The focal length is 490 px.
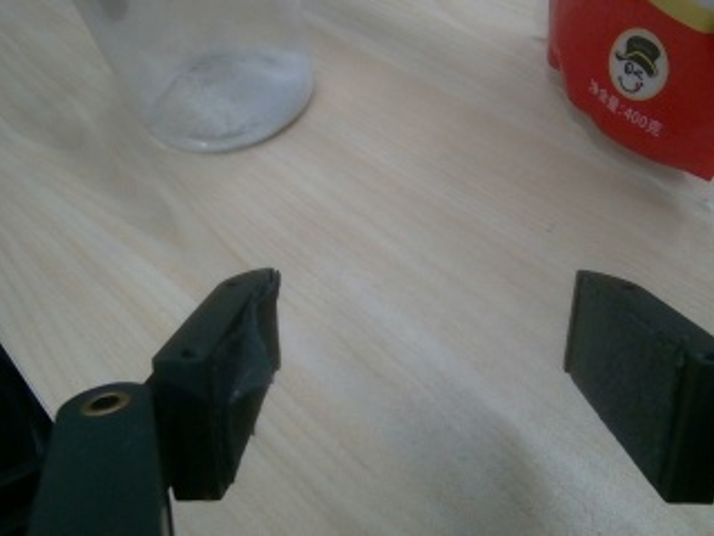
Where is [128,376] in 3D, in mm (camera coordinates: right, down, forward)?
(-71, 34, 153)

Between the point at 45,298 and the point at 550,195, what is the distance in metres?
0.184

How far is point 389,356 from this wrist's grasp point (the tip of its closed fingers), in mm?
42

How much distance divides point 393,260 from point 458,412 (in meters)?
0.056

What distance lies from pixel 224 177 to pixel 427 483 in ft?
0.450

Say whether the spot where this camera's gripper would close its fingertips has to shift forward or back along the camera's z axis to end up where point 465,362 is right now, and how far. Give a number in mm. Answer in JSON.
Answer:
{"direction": "forward", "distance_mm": 32}

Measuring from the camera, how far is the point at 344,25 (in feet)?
0.829

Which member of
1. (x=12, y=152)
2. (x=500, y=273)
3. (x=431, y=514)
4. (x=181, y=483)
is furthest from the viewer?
(x=12, y=152)

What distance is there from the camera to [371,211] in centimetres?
18.1

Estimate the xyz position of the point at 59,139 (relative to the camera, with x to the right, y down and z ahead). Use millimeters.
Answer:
(-132, -57, 220)

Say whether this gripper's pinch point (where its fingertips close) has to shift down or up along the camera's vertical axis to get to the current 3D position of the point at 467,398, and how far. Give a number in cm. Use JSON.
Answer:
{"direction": "down", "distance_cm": 3.1}

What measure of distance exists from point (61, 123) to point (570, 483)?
24.9 centimetres

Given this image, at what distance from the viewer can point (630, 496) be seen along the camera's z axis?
0.120m

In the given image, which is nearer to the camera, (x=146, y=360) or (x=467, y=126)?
(x=146, y=360)

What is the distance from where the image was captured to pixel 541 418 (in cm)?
13.3

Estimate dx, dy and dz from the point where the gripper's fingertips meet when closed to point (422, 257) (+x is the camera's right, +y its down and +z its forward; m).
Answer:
(0.009, -0.010, 0.055)

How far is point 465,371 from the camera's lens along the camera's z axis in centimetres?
14.3

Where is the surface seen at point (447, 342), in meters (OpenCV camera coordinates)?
(0.028, 0.023, 0.149)

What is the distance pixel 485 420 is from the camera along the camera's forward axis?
0.134 m

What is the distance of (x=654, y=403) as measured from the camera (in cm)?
7.1

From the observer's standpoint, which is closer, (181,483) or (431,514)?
(181,483)

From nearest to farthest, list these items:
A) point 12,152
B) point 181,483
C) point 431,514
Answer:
point 181,483
point 431,514
point 12,152

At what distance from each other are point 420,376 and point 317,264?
53 millimetres

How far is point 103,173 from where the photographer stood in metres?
0.205

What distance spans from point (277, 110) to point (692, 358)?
172 millimetres

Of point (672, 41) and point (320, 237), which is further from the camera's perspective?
point (320, 237)

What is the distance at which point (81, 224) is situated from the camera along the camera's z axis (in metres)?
0.191
